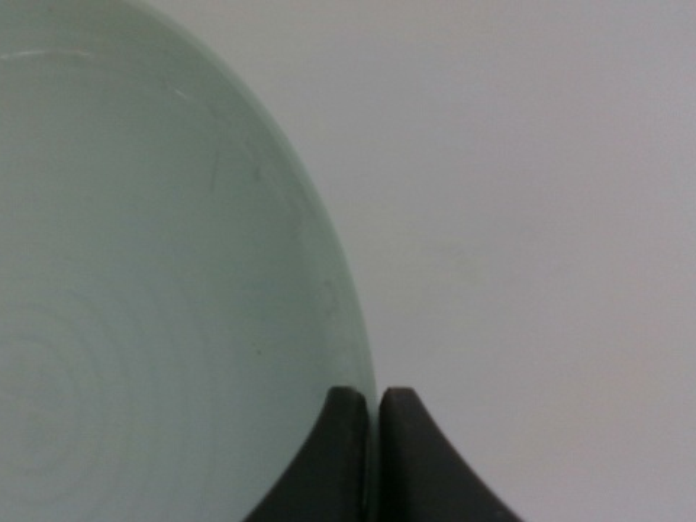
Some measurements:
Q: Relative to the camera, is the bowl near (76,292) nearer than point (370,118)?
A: Yep.
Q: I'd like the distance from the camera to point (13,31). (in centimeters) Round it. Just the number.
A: 18
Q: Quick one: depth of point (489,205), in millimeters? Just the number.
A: 228
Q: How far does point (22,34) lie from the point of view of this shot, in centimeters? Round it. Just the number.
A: 18
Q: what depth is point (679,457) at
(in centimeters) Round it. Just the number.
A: 22
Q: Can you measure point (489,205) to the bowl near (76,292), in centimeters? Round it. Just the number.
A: 14
